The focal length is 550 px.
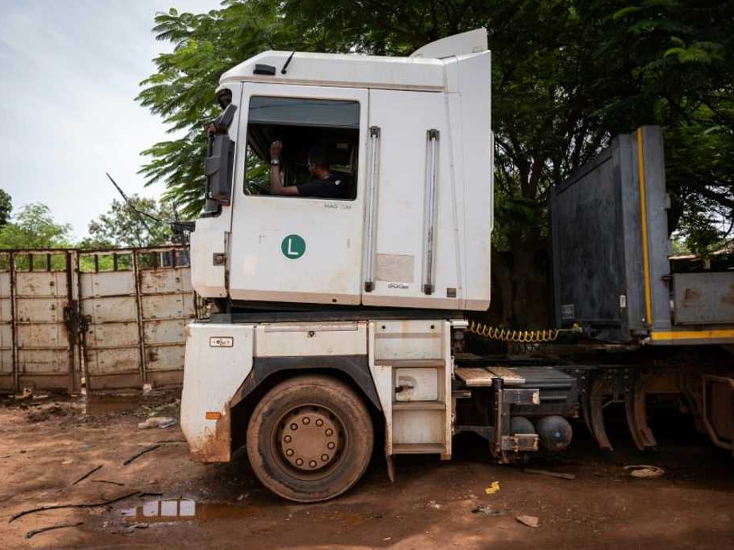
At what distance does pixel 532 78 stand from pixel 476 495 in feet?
17.9

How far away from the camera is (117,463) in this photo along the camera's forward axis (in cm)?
571

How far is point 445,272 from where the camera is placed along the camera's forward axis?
424cm

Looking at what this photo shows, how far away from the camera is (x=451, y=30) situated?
6788 mm

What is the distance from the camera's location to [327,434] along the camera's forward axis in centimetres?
427

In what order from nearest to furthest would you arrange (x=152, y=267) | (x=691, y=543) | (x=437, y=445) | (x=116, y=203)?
(x=691, y=543) < (x=437, y=445) < (x=152, y=267) < (x=116, y=203)

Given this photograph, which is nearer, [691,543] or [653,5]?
[691,543]

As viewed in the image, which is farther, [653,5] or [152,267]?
[152,267]

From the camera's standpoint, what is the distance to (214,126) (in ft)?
13.7

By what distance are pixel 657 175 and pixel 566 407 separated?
6.71 ft

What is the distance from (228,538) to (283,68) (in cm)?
350

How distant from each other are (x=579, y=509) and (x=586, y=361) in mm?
1569

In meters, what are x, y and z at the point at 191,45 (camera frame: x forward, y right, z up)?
(6.88, -2.17, 2.84)

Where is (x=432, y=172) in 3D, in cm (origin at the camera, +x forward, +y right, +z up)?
(426, 51, 80)

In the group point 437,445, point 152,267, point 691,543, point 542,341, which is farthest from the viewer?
point 152,267

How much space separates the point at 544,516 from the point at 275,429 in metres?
2.12

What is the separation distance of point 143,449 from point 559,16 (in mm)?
6886

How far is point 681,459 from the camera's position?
520cm

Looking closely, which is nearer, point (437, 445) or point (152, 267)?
point (437, 445)

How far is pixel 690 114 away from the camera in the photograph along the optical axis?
6860 mm

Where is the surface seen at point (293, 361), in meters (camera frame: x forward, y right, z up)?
(4.22, -0.57, -0.67)

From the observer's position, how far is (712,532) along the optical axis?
3.62 meters

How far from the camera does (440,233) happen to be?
4243 mm
